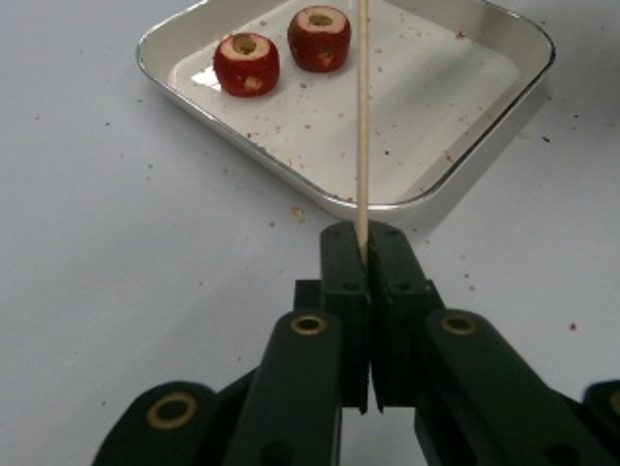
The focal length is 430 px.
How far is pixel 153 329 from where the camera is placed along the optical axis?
0.444 feet

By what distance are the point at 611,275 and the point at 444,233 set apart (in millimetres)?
59

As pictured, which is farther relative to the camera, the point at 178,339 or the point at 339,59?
the point at 339,59

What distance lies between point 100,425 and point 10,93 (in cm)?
16.5

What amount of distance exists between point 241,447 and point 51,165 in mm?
168

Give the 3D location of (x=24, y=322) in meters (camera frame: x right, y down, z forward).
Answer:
(-0.092, 0.029, 0.136)

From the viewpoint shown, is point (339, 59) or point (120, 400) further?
point (339, 59)

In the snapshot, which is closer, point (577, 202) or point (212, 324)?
point (212, 324)

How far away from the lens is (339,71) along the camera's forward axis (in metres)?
0.20

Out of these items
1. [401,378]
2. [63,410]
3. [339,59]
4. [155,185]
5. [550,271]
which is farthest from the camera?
[339,59]

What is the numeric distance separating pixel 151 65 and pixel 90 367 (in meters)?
0.13

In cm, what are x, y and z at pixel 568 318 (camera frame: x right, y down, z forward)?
(8.5, 2.8, 13.8)

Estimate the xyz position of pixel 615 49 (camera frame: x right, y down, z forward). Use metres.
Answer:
(0.163, -0.098, 0.223)

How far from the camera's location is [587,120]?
0.19 metres

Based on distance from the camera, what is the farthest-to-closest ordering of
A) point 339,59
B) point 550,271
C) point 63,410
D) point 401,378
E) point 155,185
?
point 339,59 > point 155,185 > point 550,271 > point 63,410 > point 401,378

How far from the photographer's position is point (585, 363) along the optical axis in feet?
0.42

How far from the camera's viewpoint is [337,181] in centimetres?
16.6

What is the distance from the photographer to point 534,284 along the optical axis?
0.14 meters

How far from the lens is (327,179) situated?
16.7cm

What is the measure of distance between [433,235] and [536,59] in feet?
0.37

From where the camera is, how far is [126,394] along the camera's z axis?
0.12 m

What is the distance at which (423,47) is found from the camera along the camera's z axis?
216 millimetres
